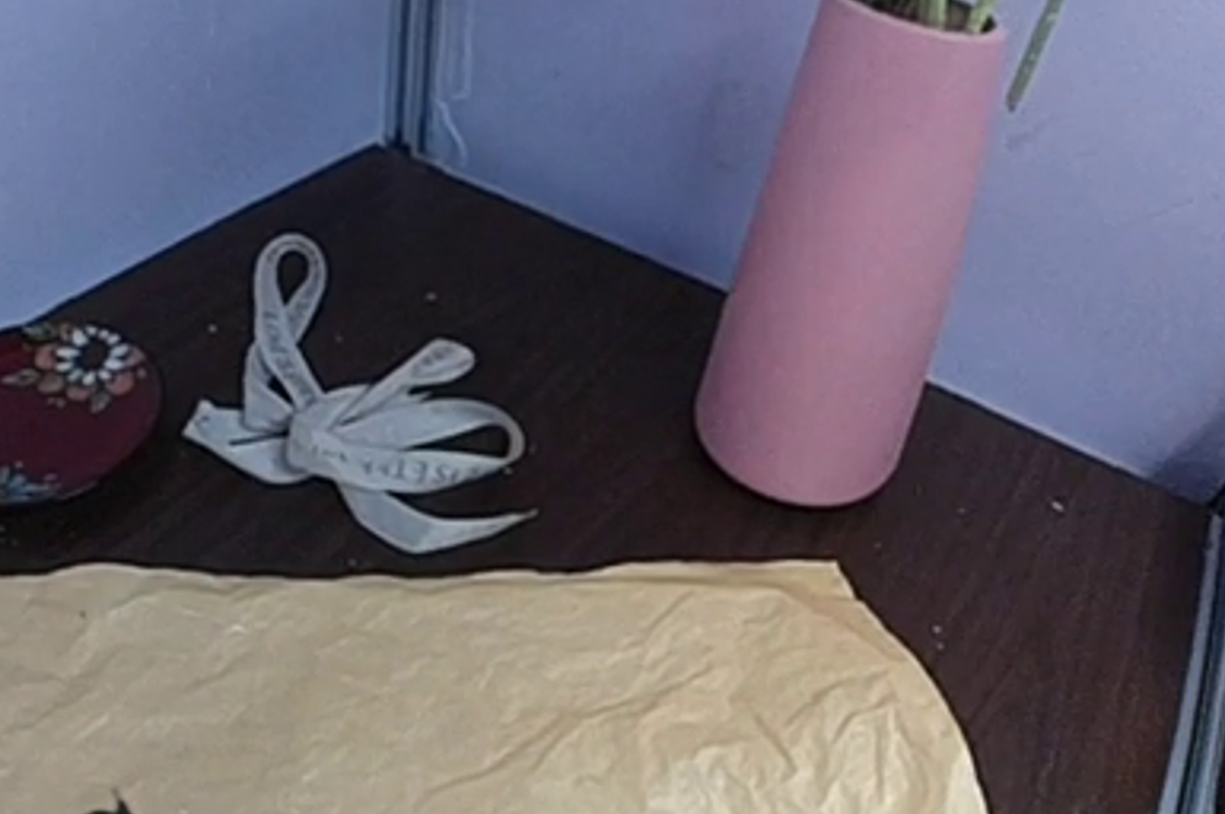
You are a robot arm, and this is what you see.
(1) What's the grasp width for the pink vase? Roughly is fine.
Solution: 11 cm
(2) Where along the depth axis is the pink vase, counting from the camera? Roughly is fine.
Solution: 49 cm
(3) Please report the distance between the lens and the dark red round dish. Roughly is fine.
Solution: 55 cm
(4) What's the distance from my viewpoint to the cream ribbon? Roughly is fine.
Solution: 57 cm
